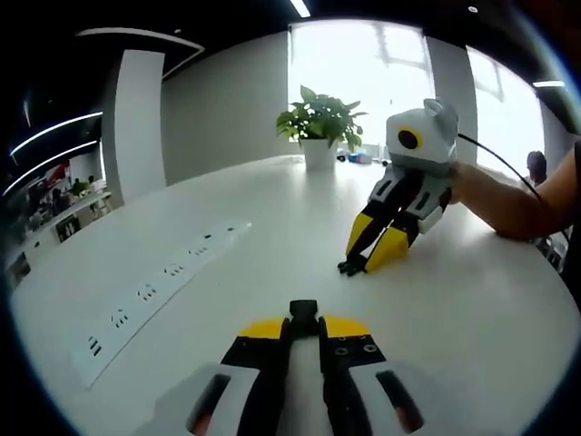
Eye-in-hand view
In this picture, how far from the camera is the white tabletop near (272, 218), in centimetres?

30.0 cm.

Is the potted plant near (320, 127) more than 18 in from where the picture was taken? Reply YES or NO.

YES.

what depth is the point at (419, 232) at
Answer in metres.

0.161 m.

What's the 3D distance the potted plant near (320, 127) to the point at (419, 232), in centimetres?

57.6 cm.

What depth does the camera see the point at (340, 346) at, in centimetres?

7.1 cm.

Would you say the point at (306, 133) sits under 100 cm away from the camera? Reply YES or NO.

YES.

